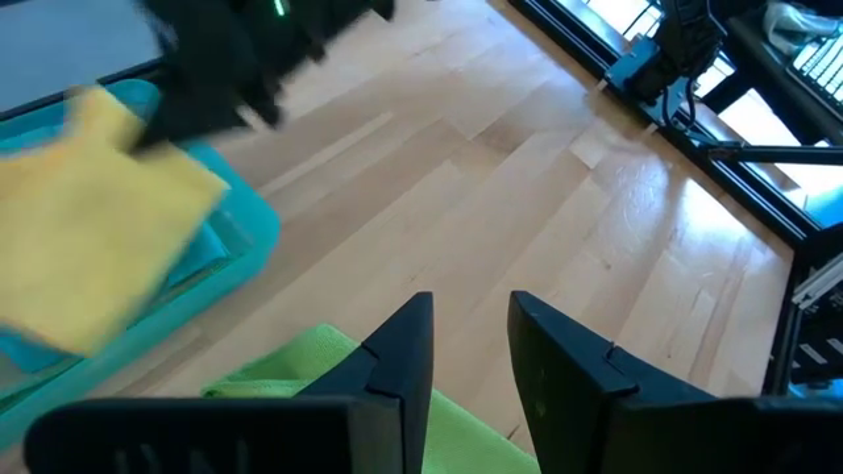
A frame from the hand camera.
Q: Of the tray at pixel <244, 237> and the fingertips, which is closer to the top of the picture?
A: the tray at pixel <244, 237>
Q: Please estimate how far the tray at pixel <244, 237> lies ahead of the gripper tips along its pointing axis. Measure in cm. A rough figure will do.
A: 23 cm
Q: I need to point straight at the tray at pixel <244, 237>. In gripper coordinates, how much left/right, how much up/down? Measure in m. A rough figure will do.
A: left: 0.16 m, then down: 0.06 m
